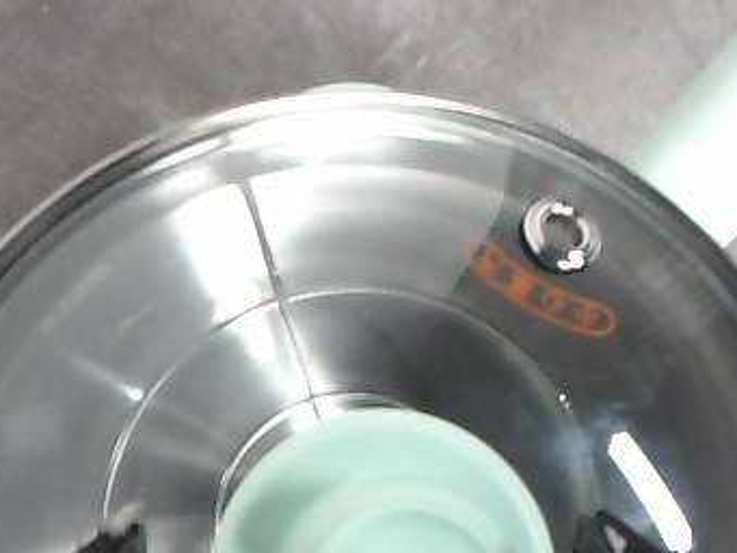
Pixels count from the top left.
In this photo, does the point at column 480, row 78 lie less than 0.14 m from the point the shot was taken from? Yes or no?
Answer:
no
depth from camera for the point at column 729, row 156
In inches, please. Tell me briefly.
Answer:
The range from the camera to the point at column 729, row 156 is 7.8 in.
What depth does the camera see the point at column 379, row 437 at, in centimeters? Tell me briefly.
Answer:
From the viewpoint of this photo, the point at column 379, row 437 is 12.5 cm away.
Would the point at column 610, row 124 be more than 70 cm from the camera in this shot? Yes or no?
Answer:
no
